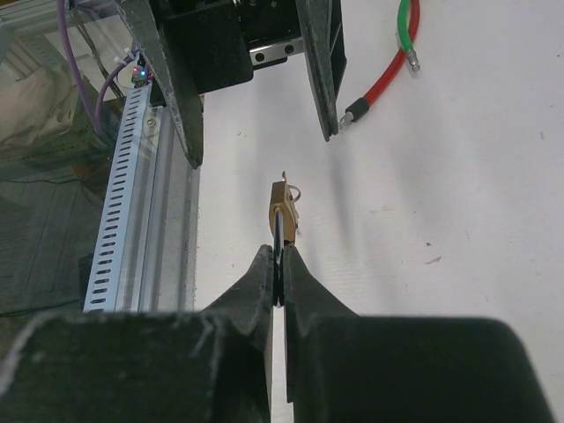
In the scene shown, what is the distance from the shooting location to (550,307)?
27.6cm

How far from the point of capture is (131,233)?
1.305 feet

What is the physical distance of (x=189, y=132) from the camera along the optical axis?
0.175m

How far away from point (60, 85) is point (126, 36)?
27.4 cm

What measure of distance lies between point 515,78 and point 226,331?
18.61 inches

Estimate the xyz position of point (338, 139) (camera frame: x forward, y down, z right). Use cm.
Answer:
(39.7, -8.6, 6.4)

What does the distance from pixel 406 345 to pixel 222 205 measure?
363 millimetres

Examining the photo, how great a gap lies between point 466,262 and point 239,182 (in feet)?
0.810

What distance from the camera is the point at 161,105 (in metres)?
0.490

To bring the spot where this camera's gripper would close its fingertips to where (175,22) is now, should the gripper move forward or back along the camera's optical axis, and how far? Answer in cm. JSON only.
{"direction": "forward", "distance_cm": 4.1}

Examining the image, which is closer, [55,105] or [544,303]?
[544,303]

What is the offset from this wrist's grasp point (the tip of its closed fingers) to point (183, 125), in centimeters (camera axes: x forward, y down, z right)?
(2.1, -6.2, -4.8)

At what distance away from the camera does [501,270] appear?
297mm

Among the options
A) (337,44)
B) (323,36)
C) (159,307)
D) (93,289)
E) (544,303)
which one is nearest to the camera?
(323,36)

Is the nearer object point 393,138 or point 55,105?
point 393,138

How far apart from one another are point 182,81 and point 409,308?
0.828 ft

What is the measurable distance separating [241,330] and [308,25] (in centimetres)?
16.0

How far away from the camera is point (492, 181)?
0.336 metres

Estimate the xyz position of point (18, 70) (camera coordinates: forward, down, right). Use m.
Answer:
(0.864, -0.366, -0.675)

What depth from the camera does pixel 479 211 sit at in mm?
325

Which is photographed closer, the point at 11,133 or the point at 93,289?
the point at 93,289

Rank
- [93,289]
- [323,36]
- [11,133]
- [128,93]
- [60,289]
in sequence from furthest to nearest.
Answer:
1. [60,289]
2. [11,133]
3. [128,93]
4. [93,289]
5. [323,36]

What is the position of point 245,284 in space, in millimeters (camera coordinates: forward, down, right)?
(100, 20, -11)

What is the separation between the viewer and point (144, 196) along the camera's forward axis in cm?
41.9

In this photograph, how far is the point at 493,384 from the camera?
3.1 centimetres

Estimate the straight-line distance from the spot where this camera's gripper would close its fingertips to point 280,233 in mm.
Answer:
13

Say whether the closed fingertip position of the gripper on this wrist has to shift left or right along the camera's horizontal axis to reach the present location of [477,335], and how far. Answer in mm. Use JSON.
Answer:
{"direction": "right", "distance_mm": 20}
